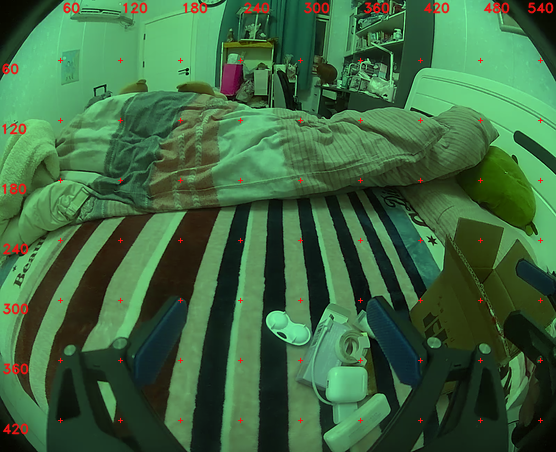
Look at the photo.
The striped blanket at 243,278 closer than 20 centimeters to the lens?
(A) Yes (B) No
(B) No
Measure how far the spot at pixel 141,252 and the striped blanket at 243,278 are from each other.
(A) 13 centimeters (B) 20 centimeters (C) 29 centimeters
(B) 20 centimeters
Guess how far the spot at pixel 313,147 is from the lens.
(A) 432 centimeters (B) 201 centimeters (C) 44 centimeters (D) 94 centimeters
(C) 44 centimeters
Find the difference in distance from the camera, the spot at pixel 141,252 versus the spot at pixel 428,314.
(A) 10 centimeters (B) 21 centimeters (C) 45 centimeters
(A) 10 centimeters
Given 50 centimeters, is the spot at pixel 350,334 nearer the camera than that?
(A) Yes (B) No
(A) Yes
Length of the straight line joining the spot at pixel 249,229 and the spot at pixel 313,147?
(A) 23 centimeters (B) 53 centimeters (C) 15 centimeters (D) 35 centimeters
(A) 23 centimeters
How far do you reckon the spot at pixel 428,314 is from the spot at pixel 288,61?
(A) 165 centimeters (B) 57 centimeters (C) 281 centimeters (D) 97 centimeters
(C) 281 centimeters
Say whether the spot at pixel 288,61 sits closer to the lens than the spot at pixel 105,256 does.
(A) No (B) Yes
(A) No
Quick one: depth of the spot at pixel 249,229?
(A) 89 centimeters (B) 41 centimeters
(B) 41 centimeters
